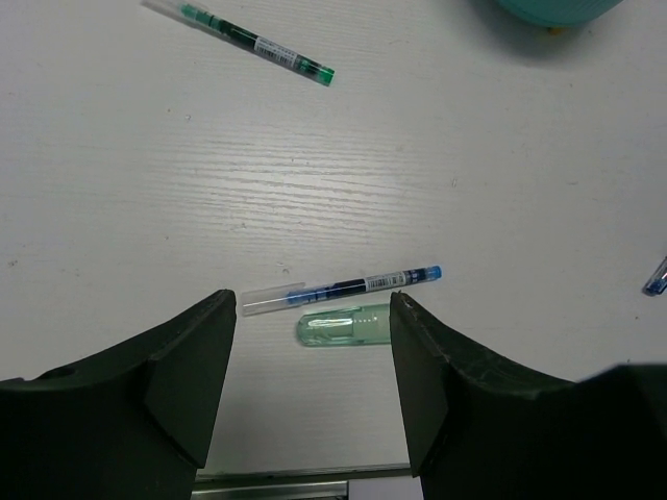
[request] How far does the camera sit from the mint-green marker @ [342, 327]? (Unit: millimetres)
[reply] 278
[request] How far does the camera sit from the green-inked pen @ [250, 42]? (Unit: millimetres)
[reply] 285
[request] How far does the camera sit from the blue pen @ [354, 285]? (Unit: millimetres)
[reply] 282
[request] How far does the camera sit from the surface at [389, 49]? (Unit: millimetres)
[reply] 308
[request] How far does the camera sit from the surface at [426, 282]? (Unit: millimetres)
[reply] 296
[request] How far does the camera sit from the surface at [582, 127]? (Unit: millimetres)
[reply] 331
